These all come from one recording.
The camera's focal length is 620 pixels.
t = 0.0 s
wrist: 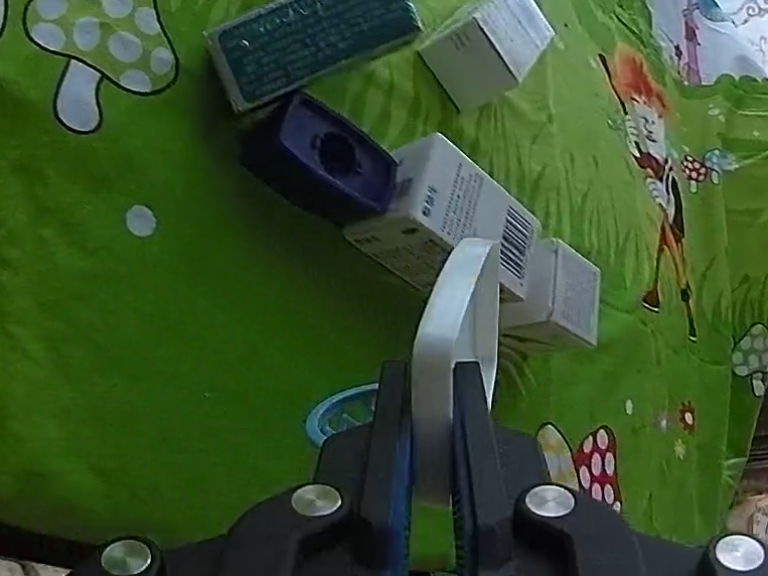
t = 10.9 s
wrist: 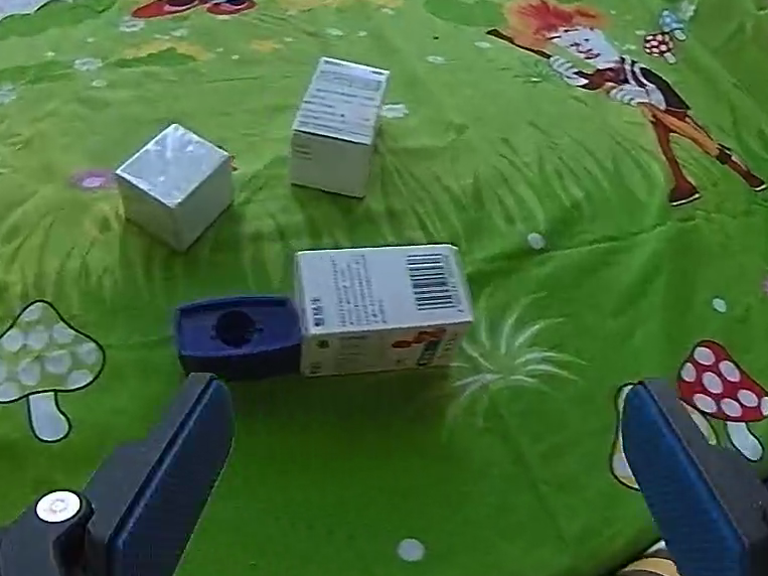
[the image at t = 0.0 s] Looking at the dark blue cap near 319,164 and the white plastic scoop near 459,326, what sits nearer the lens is the white plastic scoop.
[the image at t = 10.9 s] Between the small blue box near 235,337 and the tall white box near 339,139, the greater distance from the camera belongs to the tall white box.
